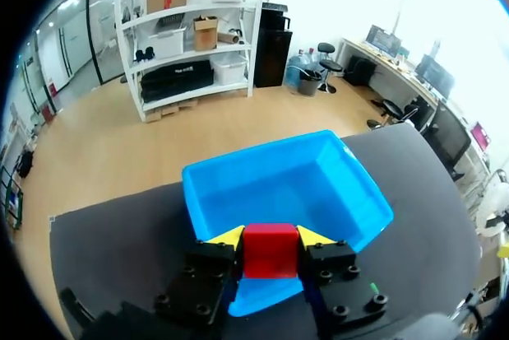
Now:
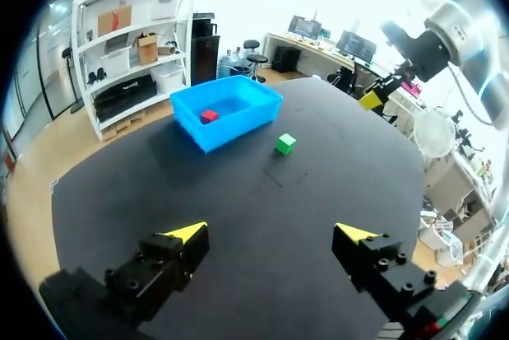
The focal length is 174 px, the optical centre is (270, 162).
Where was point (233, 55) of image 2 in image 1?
[305, 56]
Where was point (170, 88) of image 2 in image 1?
[229, 81]
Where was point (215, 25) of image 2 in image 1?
[287, 19]
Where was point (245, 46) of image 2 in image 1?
[319, 49]
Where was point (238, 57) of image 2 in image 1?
[310, 59]
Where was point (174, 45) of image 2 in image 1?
[239, 34]
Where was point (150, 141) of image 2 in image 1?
[156, 234]
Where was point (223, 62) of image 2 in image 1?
[293, 62]
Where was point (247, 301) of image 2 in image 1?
out of view
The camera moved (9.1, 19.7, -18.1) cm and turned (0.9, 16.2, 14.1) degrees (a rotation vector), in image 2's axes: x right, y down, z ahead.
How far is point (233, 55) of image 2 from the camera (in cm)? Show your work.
Same point in image 1: (305, 56)
Lens distortion: too large to triangulate
Estimated depth ≈ 193.0 cm
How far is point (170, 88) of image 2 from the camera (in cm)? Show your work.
Same point in image 1: (229, 81)
Lens distortion: too large to triangulate
Estimated depth ≈ 147.4 cm
